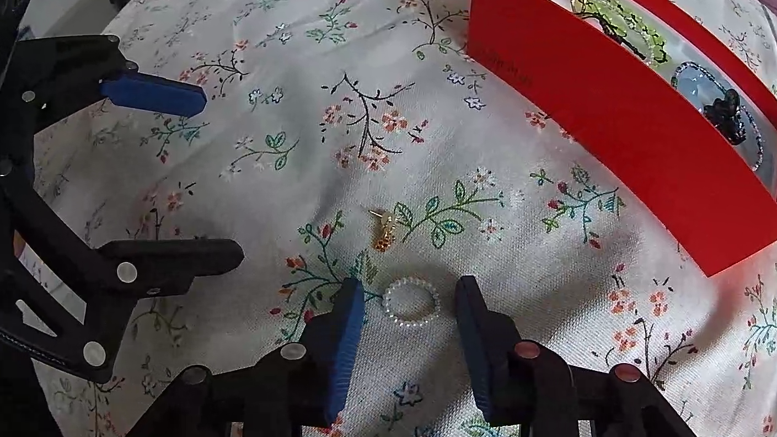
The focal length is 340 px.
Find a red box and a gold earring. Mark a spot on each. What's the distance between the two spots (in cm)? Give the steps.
Red box: pixel (628, 115), depth ~ 11.3 cm
Gold earring: pixel (386, 237), depth ~ 12.9 cm
Gap across the image ~ 10.8 cm
Depth gap = 12.9 - 11.3 = 1.6 cm
Distance = sqrt(gap across the image**2 + depth gap**2) = sqrt(10.8**2 + 1.6**2) = 10.9 cm
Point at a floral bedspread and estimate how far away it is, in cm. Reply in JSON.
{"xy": [321, 33], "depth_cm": 18.3}
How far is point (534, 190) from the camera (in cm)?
13.0
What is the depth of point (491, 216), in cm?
12.7
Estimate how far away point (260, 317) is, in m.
0.11
